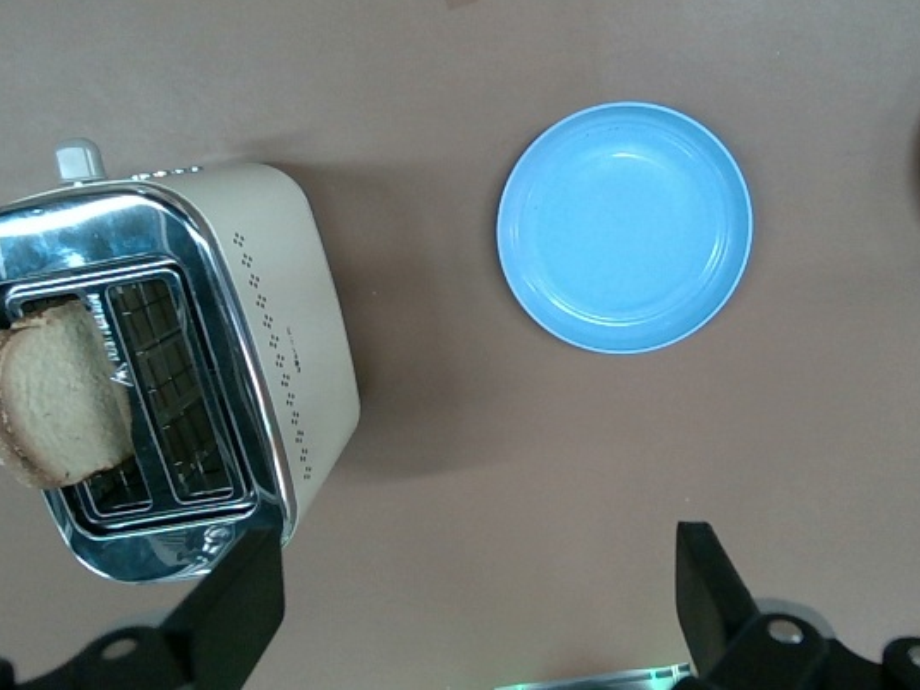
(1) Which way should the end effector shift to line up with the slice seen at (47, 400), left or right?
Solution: left
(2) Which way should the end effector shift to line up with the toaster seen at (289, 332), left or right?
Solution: left
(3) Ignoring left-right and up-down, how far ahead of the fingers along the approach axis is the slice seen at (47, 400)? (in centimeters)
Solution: 19.9 cm
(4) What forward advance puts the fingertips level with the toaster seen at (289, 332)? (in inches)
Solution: 10.9 in
